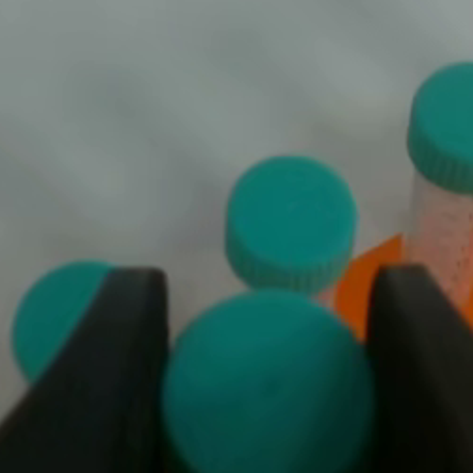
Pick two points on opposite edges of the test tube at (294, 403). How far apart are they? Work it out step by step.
True size ≈ 1.9 cm
Opposite edges: (163, 403), (374, 403)
Apparent size = 374 − 163 = 211 px
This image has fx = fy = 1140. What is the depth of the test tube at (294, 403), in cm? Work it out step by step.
Depth = focal length × true size ÷ apparent size = 1140 × 1.9 ÷ 211 = 10.3 cm
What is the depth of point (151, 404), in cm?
10.2
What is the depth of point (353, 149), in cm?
32.0
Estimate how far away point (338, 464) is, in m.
0.10
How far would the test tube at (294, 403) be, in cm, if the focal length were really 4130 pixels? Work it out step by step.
Depth = focal length × true size ÷ apparent size = 4130 × 1.9 ÷ 211 = 37.2 cm
